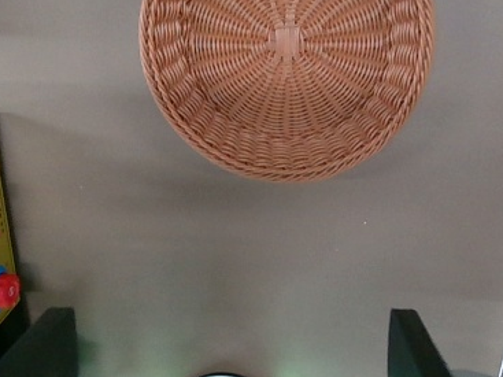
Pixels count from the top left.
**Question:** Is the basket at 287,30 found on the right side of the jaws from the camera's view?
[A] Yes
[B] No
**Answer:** [A] Yes

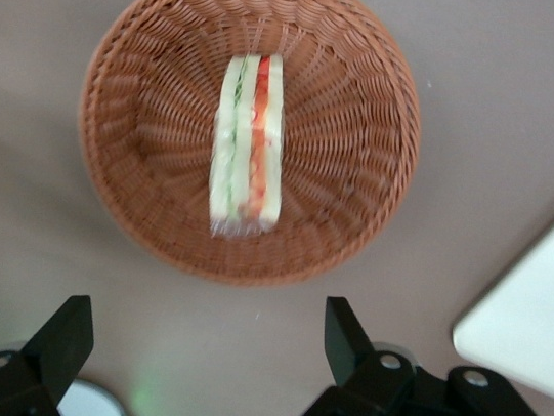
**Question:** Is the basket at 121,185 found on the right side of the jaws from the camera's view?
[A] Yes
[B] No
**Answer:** [B] No

